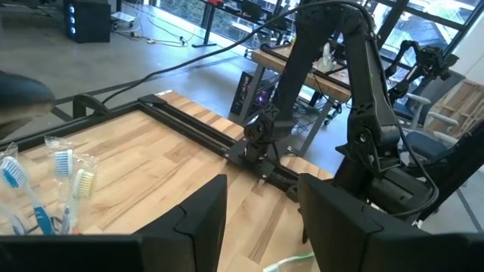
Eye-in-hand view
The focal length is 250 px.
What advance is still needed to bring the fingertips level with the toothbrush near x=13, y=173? 10.3 cm
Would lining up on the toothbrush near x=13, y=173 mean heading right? No
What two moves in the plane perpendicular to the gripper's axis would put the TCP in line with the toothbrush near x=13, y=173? Left: 22.4 cm; down: 5.2 cm
